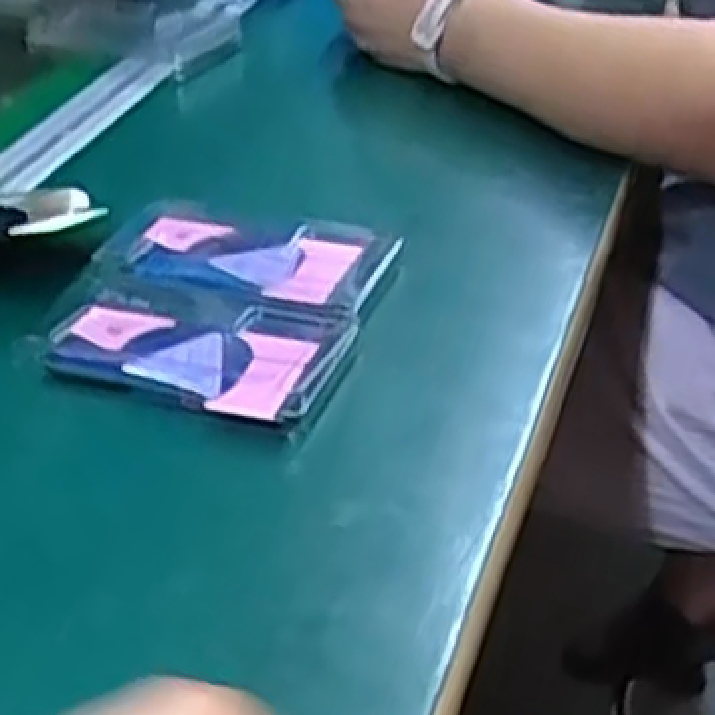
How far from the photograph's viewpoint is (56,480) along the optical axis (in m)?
0.45

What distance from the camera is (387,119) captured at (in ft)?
2.53

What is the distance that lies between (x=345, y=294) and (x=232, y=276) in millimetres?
57

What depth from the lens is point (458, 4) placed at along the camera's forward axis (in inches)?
29.00

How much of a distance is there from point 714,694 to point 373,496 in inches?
35.95

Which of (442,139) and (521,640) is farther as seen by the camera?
(521,640)

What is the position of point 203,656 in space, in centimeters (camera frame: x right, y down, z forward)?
(-4.8, 9.2, 38.2)

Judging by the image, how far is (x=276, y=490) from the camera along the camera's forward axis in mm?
448

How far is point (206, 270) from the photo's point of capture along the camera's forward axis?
0.57 m

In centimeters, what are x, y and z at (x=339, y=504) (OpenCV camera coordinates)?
(-0.6, 5.2, 44.1)

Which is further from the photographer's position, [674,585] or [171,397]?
[674,585]

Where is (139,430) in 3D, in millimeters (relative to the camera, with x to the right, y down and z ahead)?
(-83, 28, 473)

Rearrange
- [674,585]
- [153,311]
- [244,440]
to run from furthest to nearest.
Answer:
[674,585]
[153,311]
[244,440]

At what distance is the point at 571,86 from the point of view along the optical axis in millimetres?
676

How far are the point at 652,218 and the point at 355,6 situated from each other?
22.6 centimetres

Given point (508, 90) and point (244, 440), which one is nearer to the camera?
point (244, 440)

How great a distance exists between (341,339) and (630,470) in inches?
13.24

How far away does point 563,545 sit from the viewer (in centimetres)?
109.7

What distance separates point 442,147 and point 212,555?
0.37 m

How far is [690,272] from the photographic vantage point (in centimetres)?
75.3

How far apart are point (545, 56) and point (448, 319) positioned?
21.6 centimetres

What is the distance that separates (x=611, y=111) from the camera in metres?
0.65

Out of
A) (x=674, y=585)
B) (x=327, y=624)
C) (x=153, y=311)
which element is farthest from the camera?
(x=674, y=585)
